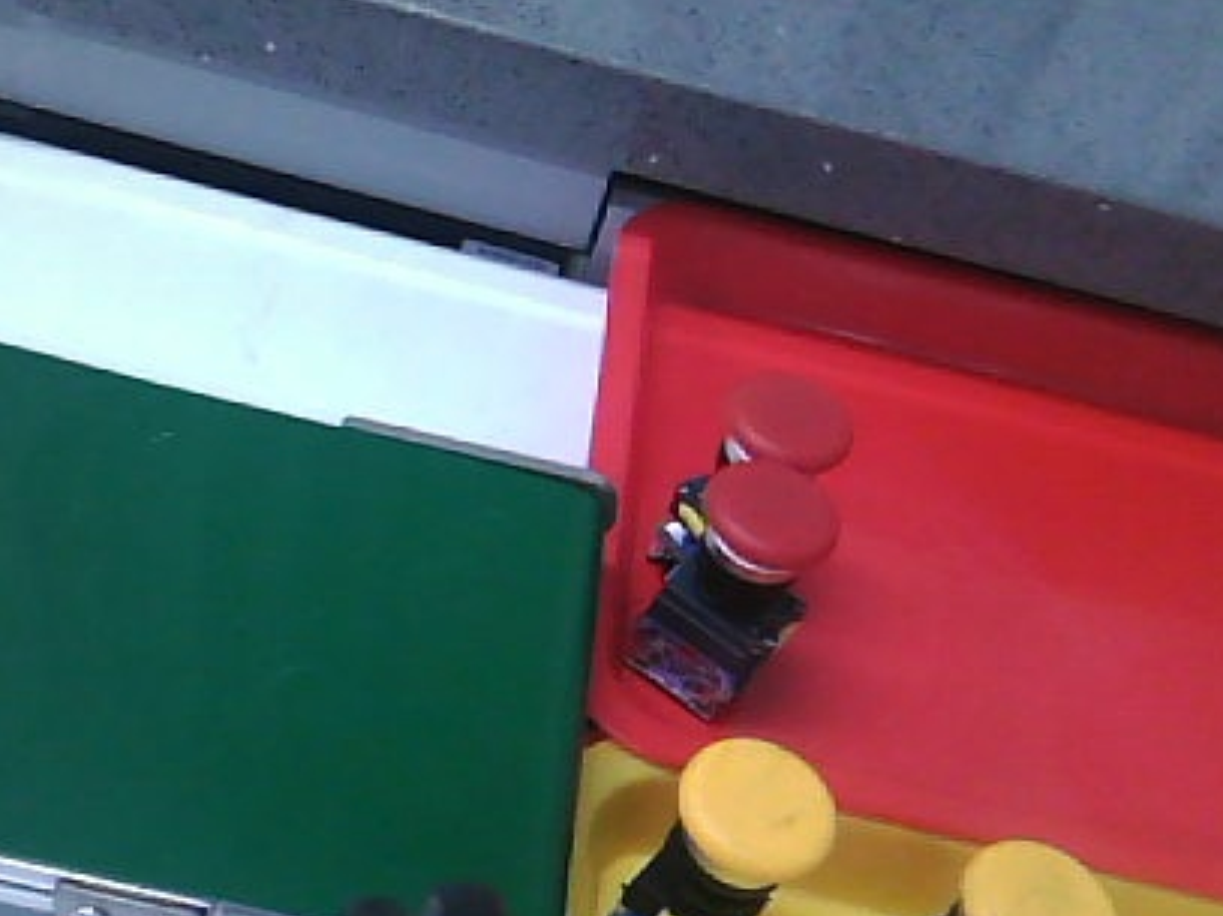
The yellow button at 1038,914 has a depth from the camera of 34.3 cm.
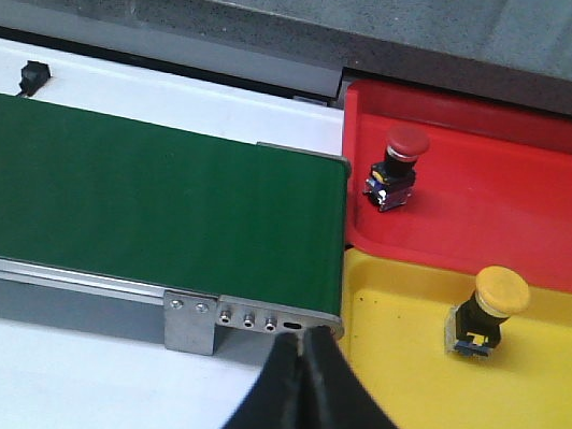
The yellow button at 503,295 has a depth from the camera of 35.5 cm.
